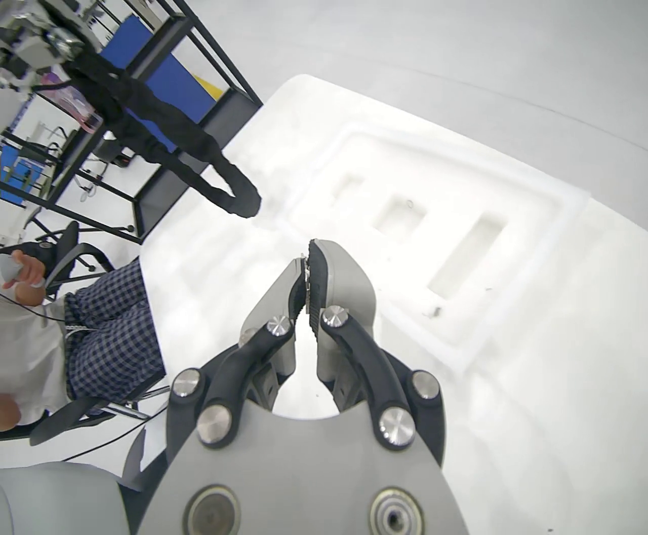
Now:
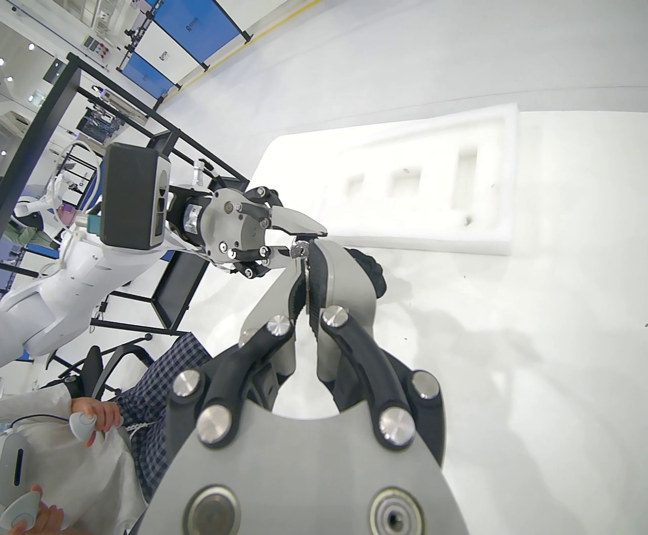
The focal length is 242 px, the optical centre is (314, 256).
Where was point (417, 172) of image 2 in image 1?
[421, 211]
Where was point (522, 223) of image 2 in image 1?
[503, 342]
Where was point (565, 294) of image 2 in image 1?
[495, 449]
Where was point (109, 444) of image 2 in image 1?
[48, 333]
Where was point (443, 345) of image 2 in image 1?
hidden
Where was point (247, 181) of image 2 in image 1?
[258, 105]
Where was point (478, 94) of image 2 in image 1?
[559, 109]
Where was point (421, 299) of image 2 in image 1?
hidden
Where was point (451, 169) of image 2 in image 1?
[461, 233]
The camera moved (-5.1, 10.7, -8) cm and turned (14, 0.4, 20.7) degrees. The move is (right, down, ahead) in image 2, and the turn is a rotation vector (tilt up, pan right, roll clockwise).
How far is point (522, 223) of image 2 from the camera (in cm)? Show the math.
In image 1: (503, 342)
Lens distortion: too large to triangulate
Estimated depth ≈ 28.7 cm
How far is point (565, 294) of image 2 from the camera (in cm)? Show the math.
In image 1: (495, 449)
Lens distortion: too large to triangulate
Estimated depth ≈ 24.1 cm
